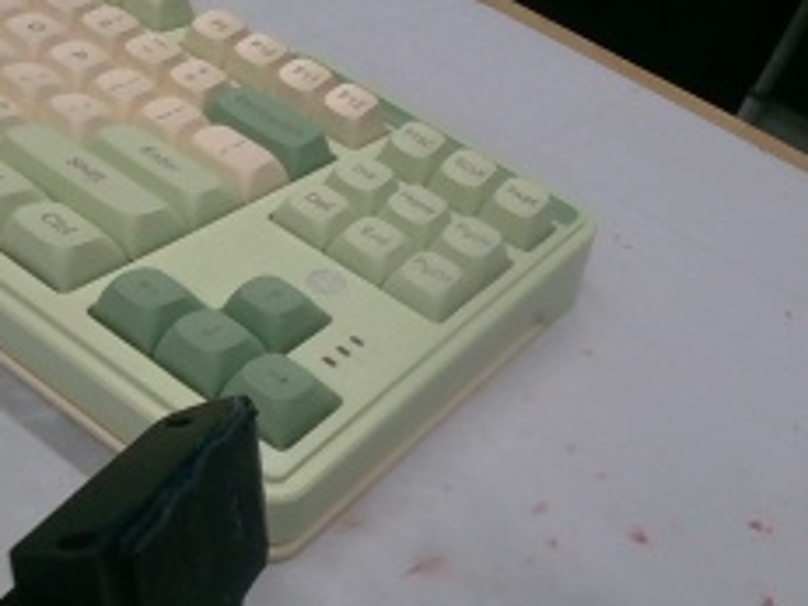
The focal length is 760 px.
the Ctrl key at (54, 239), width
~1.6 cm
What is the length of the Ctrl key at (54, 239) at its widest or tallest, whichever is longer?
~2.3 cm
